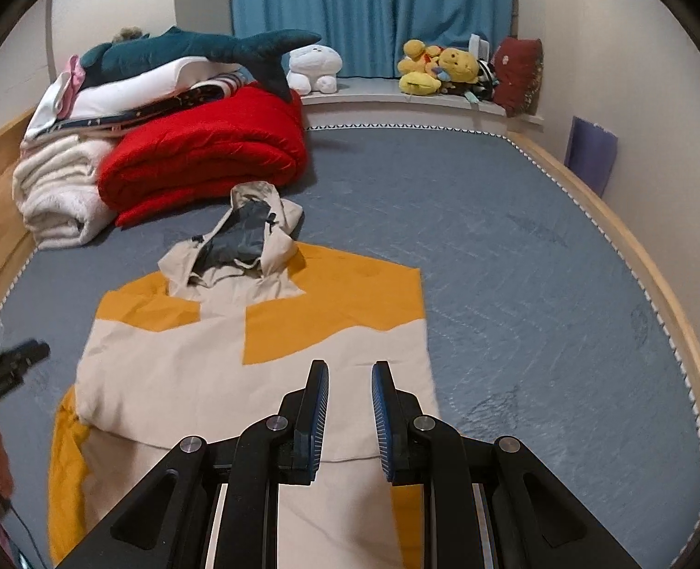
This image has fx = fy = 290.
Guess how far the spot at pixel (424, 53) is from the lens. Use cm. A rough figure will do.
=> About 87 cm.
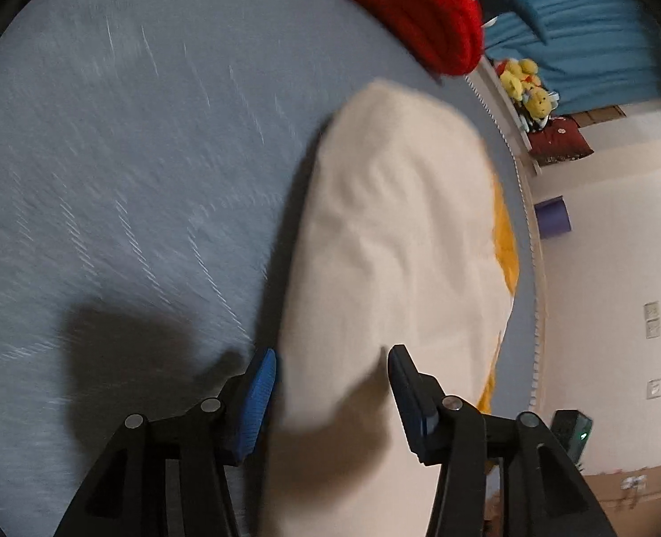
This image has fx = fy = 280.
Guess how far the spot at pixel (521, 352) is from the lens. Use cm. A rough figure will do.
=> About 62 cm.
